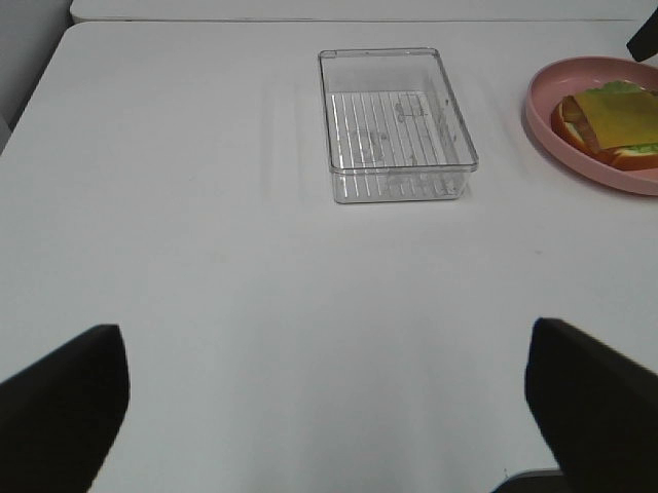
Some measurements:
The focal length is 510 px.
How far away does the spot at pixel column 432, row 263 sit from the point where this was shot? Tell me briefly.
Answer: Roughly 0.439m.
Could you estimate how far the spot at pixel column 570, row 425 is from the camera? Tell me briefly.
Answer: Estimated at 0.104m.
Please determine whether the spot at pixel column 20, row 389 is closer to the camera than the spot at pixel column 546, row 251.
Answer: Yep
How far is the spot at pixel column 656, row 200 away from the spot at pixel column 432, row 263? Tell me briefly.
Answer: Best guess: 0.238m.
